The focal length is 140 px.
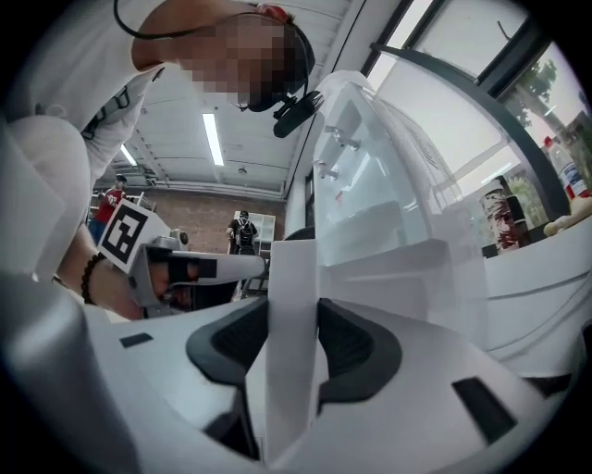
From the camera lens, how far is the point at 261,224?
3399 millimetres

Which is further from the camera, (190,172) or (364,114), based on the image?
(190,172)

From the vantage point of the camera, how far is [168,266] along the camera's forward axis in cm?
10.8

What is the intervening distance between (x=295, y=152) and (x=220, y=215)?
2463mm

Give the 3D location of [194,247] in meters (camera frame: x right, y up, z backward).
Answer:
(-2.530, -0.374, -3.064)

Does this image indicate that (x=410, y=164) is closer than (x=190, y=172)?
Yes

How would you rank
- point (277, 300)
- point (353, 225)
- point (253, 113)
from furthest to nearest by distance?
point (253, 113) → point (353, 225) → point (277, 300)

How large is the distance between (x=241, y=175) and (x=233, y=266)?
12.640 feet

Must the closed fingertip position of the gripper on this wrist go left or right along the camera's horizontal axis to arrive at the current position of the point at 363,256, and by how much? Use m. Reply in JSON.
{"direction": "right", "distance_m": 0.105}

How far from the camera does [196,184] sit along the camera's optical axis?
10.431 feet

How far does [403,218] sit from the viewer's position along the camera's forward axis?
12.9cm

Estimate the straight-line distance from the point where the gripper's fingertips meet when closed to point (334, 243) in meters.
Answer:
0.161

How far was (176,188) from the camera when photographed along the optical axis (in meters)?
3.199

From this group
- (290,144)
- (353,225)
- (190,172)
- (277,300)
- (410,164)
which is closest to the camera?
(277,300)

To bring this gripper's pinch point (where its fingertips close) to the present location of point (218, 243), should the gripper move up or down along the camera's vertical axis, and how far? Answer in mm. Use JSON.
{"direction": "down", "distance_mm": 202}

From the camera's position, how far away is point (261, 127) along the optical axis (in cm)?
215.1

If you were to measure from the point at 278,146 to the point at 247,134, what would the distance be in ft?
2.194

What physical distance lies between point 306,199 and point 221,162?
1.957 m

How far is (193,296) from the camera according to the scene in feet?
0.454

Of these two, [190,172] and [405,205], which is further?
[190,172]

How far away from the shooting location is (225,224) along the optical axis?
11.154 ft

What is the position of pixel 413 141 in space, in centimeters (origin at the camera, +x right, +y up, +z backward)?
(15.8, 12.3, -13.3)

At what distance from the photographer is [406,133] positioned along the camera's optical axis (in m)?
0.140

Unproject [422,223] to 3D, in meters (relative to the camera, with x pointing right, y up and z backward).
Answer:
(0.123, 0.009, -0.107)

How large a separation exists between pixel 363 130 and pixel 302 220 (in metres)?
2.436

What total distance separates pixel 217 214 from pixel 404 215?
3.983m

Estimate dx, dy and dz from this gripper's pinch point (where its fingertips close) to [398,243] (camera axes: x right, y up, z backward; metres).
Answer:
(0.120, 0.042, -0.026)
